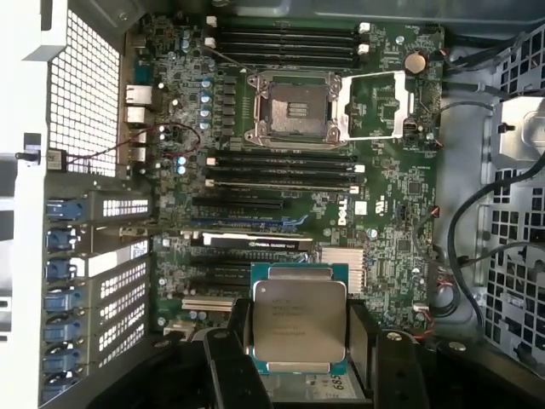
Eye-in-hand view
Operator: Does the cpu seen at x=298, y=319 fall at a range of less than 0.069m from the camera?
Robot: No.
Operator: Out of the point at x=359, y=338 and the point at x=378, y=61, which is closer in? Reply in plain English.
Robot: The point at x=359, y=338.
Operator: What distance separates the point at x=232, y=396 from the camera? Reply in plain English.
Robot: The camera is 0.077m from the point at x=232, y=396.
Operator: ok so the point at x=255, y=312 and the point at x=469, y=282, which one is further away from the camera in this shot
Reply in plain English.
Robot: My answer is the point at x=469, y=282.
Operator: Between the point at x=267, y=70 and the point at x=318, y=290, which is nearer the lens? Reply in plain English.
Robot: The point at x=318, y=290 is nearer.
